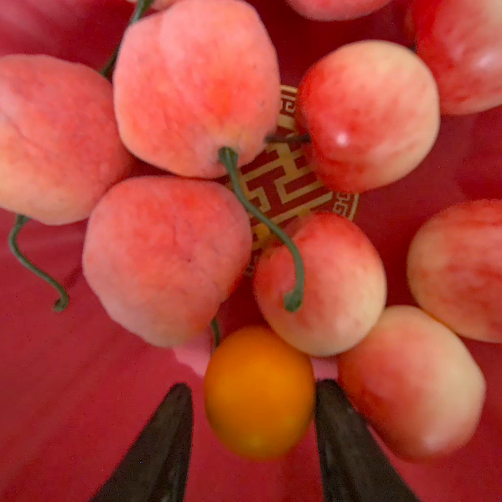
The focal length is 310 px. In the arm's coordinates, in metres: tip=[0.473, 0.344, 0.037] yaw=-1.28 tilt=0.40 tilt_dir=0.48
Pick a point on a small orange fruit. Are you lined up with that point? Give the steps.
Small orange fruit: at (259, 375)
Spot straight below the gripper: (255, 400)
Offset right in the image ≈ 0.003 m
Offset up in the image ≈ 0.017 m
Image right, in the arm's axes = (cos(yaw), sin(yaw)) = (cos(-1.28), sin(-1.28)) = (0.287, -0.958)
Image up, in the arm's axes = (-sin(yaw), cos(yaw)) = (0.958, 0.287)
Move = offset right * image right + offset up * image up = 0.003 * (0.287, -0.958) + 0.017 * (0.958, 0.287) = (0.017, 0.002) m
Goal = tip + move = (0.473, 0.344) + (0.017, 0.002) = (0.490, 0.346) m
Length of the move = sqrt(0.017^2 + 0.002^2) = 0.017 m
Lined up (within 0.02 m)? 0.017 < 0.02, so yes
